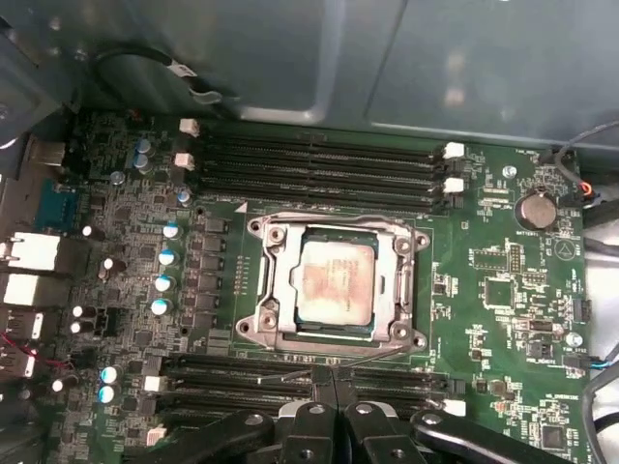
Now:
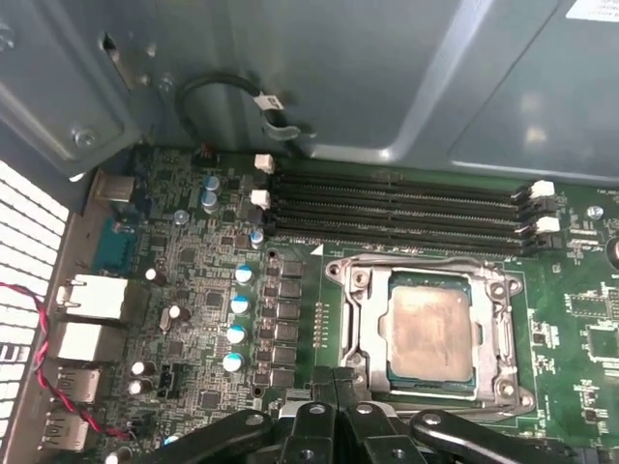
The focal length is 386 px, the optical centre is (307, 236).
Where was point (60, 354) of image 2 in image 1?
[5, 300]
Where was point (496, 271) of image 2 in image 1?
[406, 227]
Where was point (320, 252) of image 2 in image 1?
[244, 210]
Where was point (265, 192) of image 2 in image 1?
[188, 156]
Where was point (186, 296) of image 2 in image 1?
[122, 249]
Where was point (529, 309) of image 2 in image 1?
[434, 263]
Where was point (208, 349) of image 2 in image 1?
[142, 295]
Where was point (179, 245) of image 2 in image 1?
[116, 203]
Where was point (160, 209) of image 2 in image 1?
[98, 170]
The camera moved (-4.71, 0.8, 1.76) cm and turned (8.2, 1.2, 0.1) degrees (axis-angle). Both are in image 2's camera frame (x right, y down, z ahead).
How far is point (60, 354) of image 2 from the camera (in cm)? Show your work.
Same point in image 1: (5, 300)
Lens distortion: small
Without the rotation = (5, 300) rotated by (-8.2, -1.2, -0.1) degrees = (-19, 361)
Shift in x = -19 - 60 = -79 px
Pixels from centre = -19 - 307 = -326 px
Depth = (focal length × move right - pixels from centre × move ahead) / shift = (386 × (-4.71) - (-326) × 1.76) / (-79) = (-1818.06 - (-573.76)) / (-79) = -1244.3 / (-79) = 15.8 cm
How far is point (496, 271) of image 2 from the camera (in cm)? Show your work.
Same point in image 1: (406, 227)
Lens distortion: small
Without the rotation = (406, 227) rotated by (-8.2, -1.2, -0.1) degrees = (398, 282)
Shift in x = 398 - 496 = -98 px
Pixels from centre = 398 - 307 = 91 px
Depth = (focal length × move right - pixels from centre × move ahead) / shift = (386 × (-4.71) - 91 × 1.76) / (-98) = (-1818.06 - 160.16) / (-98) = -1978.22 / (-98) = 20.2 cm
